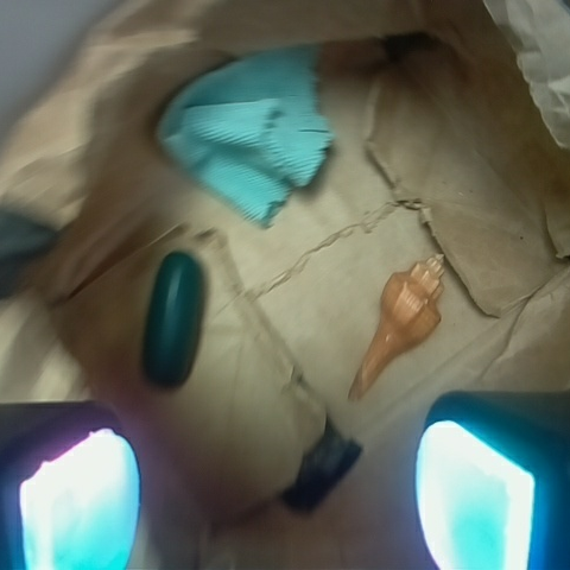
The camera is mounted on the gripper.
Tell me the distance between the camera and the orange-tan spiral shell. Report lengths in cm. 19.2 cm
The crumpled teal cloth: how wide, in cm? 8.7 cm
How much distance lies between the orange-tan spiral shell at (403,322) and the crumpled teal cloth at (253,128), point to point, in cm? 12.0 cm
